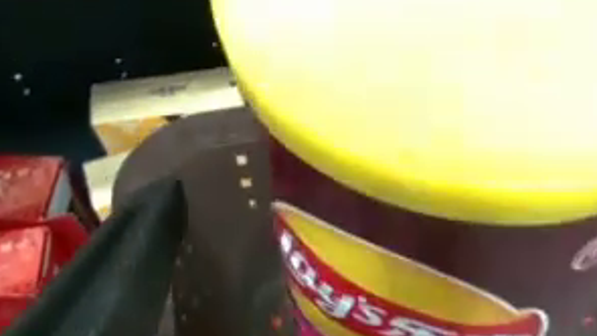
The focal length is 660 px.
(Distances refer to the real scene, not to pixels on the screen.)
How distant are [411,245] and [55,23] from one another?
23.50 inches

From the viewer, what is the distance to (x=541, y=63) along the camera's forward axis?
0.07 metres

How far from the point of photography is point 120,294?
0.09m

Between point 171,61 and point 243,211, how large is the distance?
0.41 metres

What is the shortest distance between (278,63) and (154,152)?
0.19 m

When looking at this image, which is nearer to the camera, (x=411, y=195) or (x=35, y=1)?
(x=411, y=195)

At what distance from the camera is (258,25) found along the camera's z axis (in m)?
0.08

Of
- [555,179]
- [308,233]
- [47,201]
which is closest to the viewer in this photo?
[555,179]

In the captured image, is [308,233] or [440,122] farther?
[308,233]

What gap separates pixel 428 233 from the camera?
74 millimetres

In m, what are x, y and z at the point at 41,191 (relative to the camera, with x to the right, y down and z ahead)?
(-0.197, 0.020, 0.552)

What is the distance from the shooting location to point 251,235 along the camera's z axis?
271 millimetres

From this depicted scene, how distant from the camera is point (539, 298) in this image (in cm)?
8.4

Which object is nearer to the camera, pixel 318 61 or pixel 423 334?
pixel 318 61

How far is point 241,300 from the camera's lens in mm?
280

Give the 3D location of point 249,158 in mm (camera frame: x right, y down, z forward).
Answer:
(-17, -3, 258)

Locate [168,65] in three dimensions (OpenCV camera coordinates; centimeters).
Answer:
(-11.7, -9.3, 65.3)

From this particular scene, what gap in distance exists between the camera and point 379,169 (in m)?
0.07

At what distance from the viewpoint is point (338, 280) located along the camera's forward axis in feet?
0.32

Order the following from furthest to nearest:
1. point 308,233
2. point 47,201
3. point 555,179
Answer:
point 47,201 > point 308,233 > point 555,179

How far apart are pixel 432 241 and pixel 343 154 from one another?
0.02 metres
